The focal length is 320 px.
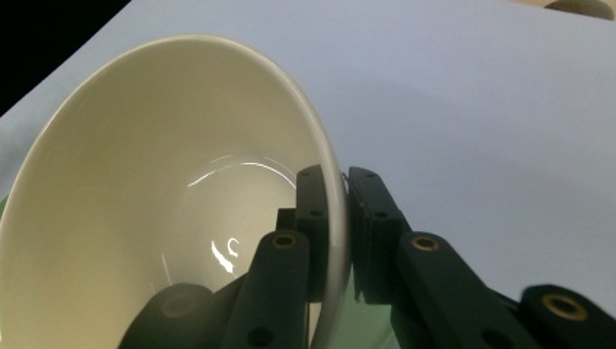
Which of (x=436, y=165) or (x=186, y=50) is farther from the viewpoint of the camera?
(x=436, y=165)

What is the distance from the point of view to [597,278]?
0.518ft

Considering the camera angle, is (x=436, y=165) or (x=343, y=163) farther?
(x=343, y=163)

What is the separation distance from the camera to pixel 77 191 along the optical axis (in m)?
0.14

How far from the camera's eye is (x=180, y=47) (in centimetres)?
10.5

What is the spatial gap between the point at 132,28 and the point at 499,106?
1.550 feet

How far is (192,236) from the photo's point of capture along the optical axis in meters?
0.14

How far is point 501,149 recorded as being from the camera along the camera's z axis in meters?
0.20

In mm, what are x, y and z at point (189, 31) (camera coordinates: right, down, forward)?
(-146, -177, 390)

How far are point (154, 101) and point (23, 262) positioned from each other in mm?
84

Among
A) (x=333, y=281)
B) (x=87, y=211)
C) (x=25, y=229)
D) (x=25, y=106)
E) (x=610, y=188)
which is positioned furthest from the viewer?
(x=25, y=106)

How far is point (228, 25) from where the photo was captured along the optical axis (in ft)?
1.21

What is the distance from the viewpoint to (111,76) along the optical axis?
121 millimetres

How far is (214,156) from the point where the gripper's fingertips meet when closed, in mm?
63

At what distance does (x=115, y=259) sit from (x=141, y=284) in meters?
0.02

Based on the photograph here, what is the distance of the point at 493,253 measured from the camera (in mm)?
177

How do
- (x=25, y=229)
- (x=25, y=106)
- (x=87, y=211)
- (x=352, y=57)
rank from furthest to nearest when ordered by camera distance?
(x=25, y=106), (x=352, y=57), (x=87, y=211), (x=25, y=229)

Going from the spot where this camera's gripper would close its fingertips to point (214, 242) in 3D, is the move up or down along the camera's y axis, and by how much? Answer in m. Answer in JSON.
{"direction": "down", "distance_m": 0.022}

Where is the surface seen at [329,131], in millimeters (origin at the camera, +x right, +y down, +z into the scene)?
(17, -34, 253)

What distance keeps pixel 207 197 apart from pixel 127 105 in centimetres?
5.2

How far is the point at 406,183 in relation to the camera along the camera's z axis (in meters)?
0.21

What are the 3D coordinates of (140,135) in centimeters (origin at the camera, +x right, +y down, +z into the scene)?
(-7.9, -1.8, 14.8)

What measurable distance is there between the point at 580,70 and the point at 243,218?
23.8 centimetres

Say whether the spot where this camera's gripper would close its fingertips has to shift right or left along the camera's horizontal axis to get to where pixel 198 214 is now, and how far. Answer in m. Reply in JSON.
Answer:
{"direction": "left", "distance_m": 0.058}

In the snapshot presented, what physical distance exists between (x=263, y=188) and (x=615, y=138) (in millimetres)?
206

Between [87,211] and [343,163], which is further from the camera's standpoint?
[343,163]

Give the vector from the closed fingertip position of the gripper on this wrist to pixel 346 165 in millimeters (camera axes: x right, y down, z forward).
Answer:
(20, -13, 121)
